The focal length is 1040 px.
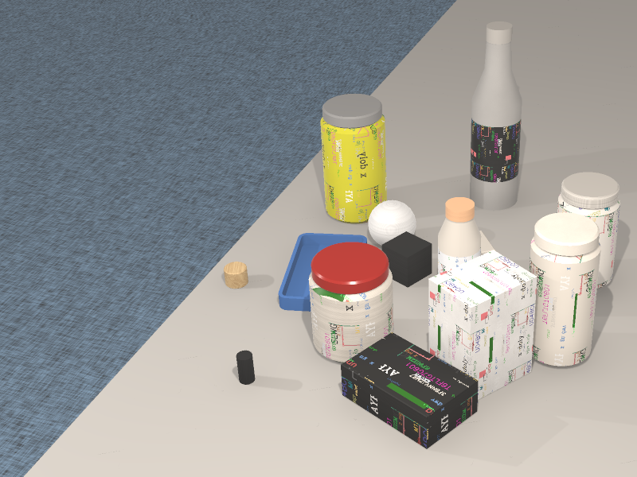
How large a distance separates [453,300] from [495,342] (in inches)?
2.46

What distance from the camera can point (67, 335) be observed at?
236.3 centimetres

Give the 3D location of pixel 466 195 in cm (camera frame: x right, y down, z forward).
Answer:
(19.1, -5.6, 134.5)

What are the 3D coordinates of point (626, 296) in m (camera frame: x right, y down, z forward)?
(0.335, 0.064, 1.134)

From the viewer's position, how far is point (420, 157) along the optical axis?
4.739 feet

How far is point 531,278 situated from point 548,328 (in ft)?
0.228

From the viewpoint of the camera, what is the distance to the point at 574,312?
3.268ft

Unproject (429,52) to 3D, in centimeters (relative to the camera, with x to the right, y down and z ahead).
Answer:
(18.9, -31.8, 177.5)

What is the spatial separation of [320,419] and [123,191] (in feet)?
6.713

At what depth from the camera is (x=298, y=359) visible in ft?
3.517

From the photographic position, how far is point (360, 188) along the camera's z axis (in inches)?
49.88

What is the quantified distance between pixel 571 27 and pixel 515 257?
2.518 ft

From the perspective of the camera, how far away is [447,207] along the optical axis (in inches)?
42.15

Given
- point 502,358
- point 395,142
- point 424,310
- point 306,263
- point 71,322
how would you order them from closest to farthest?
point 502,358
point 424,310
point 306,263
point 395,142
point 71,322

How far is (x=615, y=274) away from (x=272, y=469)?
1.548 ft

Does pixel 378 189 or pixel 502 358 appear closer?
pixel 502 358

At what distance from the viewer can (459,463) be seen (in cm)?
93.1

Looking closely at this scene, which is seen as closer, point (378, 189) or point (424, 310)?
point (424, 310)

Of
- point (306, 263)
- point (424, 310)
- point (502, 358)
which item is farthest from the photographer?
point (306, 263)

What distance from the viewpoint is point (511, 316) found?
38.48 inches

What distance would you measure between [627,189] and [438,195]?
0.792 feet

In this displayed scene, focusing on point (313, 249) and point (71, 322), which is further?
point (71, 322)

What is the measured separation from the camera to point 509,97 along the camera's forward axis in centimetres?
123.5
